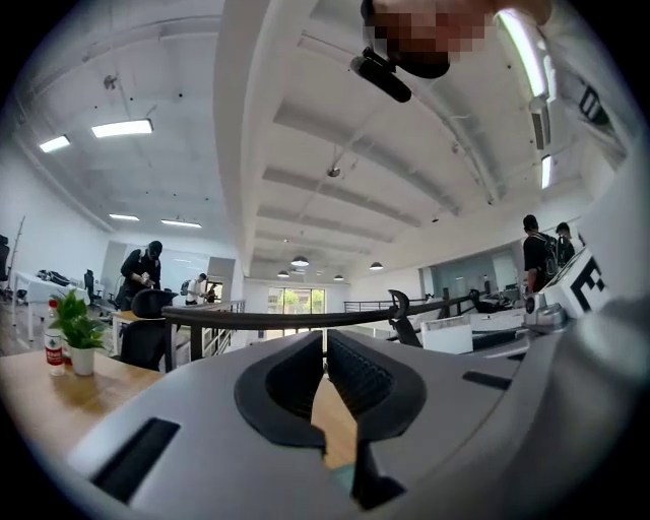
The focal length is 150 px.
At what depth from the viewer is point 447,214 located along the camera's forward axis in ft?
15.113

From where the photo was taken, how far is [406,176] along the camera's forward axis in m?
2.981

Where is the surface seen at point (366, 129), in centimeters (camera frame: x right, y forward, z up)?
(69.6, 211.2, 214.6)

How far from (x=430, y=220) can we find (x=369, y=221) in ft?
8.270

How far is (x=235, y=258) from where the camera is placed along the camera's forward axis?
16.143 ft

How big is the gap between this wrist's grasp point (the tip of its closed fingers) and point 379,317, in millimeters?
1061

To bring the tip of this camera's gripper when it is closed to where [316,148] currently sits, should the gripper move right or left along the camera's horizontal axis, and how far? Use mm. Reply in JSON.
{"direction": "left", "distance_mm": 171}

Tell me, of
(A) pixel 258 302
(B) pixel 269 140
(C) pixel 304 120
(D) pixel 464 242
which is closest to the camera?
(C) pixel 304 120

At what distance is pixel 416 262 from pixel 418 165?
13.574 feet

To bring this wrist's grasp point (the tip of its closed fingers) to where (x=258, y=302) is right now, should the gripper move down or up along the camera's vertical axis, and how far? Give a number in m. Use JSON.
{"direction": "down", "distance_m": 1.936}

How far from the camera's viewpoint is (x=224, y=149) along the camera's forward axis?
36.57 inches

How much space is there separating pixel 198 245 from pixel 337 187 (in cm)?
491.9

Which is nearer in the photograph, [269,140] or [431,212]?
[269,140]

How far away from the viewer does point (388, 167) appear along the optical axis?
272.5 cm

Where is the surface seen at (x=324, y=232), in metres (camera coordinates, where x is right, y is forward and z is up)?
(-0.013, 5.906, 0.950)

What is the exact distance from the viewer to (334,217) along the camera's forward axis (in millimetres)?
5157

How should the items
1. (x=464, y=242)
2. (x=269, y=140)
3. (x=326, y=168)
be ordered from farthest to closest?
(x=464, y=242) → (x=326, y=168) → (x=269, y=140)

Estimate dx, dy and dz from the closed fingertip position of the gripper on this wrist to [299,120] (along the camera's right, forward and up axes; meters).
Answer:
(-0.406, 1.796, 2.169)

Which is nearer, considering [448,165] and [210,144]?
[210,144]

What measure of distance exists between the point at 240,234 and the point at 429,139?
3864 millimetres

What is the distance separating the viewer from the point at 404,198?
4071 mm

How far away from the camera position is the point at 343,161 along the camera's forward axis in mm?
2857

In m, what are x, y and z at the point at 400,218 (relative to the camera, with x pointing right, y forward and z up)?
(2.609, 4.901, 1.297)

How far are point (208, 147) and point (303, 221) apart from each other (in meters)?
3.378

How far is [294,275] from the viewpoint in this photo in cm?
688.8

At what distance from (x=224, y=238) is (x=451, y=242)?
827.2 centimetres
